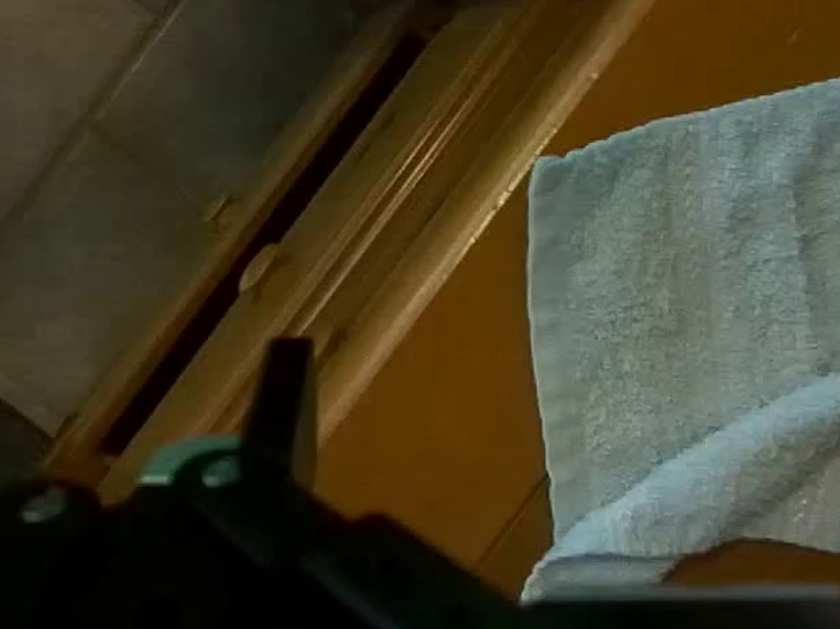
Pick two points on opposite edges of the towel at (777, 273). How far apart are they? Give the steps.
Real size ≈ 18.3 cm
Endpoints: (761, 99), (802, 544)
Apparent size = √((802 − 761)² + (544 − 99)²) = 447 px
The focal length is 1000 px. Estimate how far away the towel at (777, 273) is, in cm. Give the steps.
Depth = focal length × real size ÷ apparent size = 1000 × 18.3 ÷ 447 = 40.9 cm
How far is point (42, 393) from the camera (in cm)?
118.9
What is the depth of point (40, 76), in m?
1.13
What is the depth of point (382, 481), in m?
0.37
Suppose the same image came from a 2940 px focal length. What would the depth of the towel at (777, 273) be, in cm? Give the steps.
Depth = focal length × real size ÷ apparent size = 2940 × 18.3 ÷ 447 = 120.4 cm
